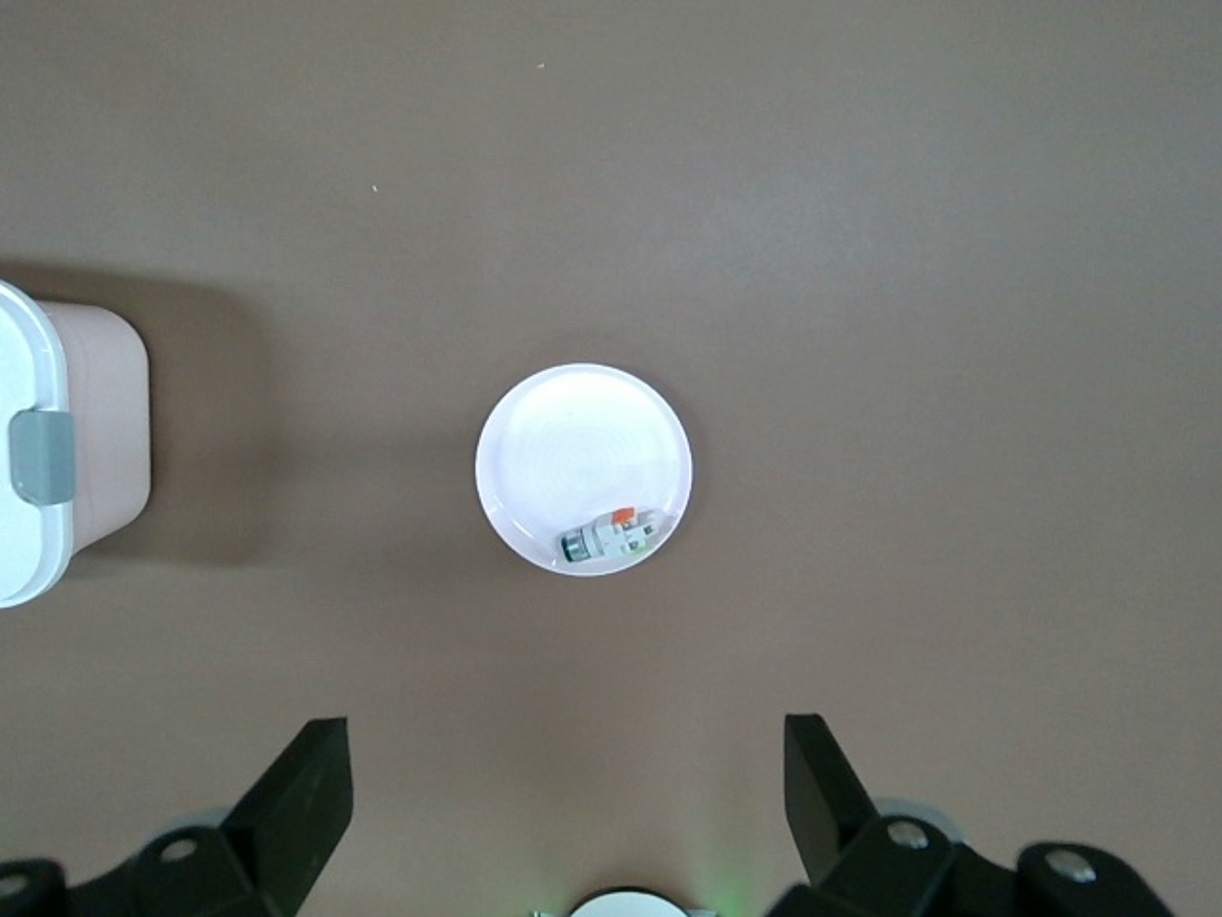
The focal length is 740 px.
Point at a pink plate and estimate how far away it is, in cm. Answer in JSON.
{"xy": [575, 438], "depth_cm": 63.9}
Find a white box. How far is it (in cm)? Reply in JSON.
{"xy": [56, 449], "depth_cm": 50.3}
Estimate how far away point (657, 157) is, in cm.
59.7
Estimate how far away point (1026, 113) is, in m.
0.580
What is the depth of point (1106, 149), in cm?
58.3
